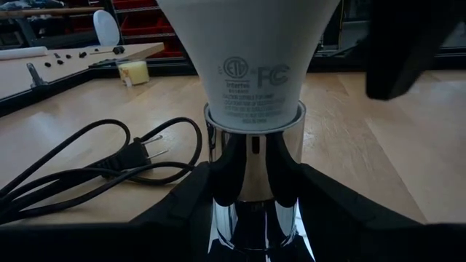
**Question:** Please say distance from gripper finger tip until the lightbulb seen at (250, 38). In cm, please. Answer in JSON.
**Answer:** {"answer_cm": 6.6}

